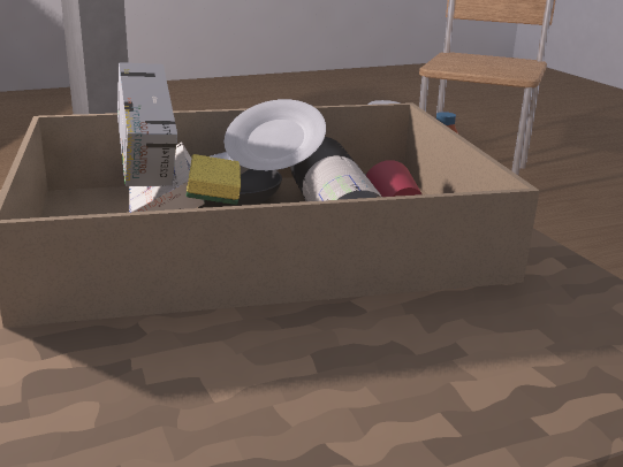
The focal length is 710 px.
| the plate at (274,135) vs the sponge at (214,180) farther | the plate |
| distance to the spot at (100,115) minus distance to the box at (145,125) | 0.174 m |
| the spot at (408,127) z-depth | 1.177 m |
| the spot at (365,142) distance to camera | 1.172 m |
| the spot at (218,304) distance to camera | 0.783 m |
